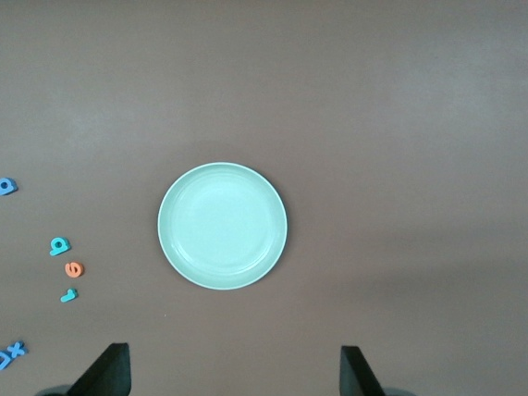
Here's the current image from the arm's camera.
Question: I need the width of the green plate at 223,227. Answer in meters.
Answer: 0.201

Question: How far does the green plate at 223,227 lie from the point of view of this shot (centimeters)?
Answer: 56.9

